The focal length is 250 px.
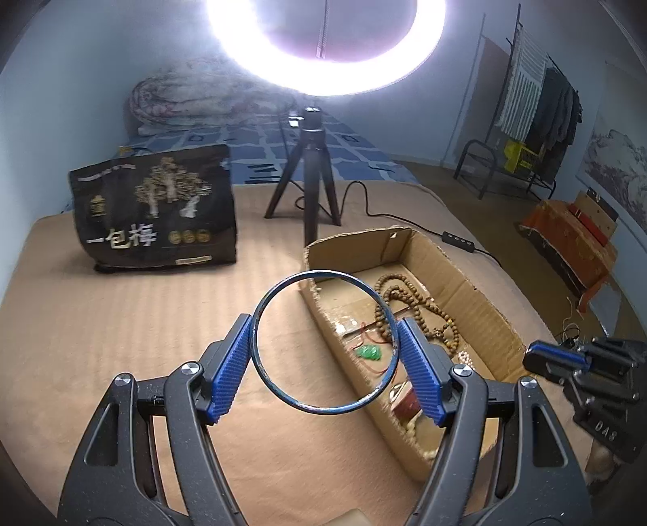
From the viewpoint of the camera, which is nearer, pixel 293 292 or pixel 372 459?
pixel 372 459

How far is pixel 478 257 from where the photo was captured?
41.2 centimetres

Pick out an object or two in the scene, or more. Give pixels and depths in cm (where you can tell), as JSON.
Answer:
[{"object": "thin blue bangle", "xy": [324, 409]}, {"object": "open cardboard box", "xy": [485, 300], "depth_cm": 24.4}, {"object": "black snack bag", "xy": [156, 211], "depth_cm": 24.8}, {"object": "black tripod", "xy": [311, 174], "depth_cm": 29.7}]

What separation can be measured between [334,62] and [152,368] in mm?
374

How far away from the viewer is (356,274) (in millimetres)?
327

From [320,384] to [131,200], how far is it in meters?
0.299

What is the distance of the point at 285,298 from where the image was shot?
0.943ft

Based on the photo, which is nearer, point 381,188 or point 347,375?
point 347,375

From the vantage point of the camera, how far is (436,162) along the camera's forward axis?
1.928 meters

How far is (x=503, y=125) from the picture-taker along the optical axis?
131.0cm

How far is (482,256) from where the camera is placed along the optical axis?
41.8cm

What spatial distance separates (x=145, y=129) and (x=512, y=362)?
1256 millimetres

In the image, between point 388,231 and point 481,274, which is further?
point 481,274

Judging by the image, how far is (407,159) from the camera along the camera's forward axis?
1.862m

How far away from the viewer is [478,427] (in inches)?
1.84

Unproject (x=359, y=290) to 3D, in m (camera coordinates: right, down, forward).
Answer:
(0.043, 0.043, 0.304)

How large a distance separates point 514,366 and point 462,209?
141.1 cm

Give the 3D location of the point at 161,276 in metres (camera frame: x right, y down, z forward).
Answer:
(-0.214, 0.027, 0.277)
